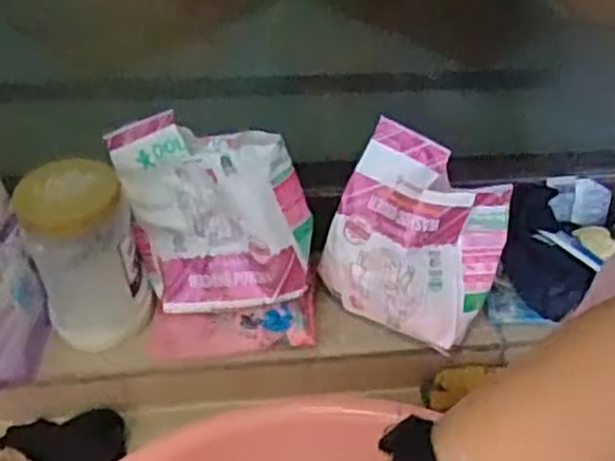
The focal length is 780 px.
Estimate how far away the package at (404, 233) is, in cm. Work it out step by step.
Endpoints: (445, 146), (359, 316)
Actual span: about 19.6 cm
Span in pixels = sqrt((445 - 359)^2 + (316 - 146)^2) = 191 px
Depth = focal length * actual span / span in pixels = 780 * 19.6 / 191 = 80.0 cm
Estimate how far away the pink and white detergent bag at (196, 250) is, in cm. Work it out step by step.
Endpoints: (171, 109), (171, 359)
Actual span: about 25.3 cm
Span in pixels = 359 - 109 = 250 px
Depth = focal length * actual span / span in pixels = 780 * 25.3 / 250 = 78.9 cm
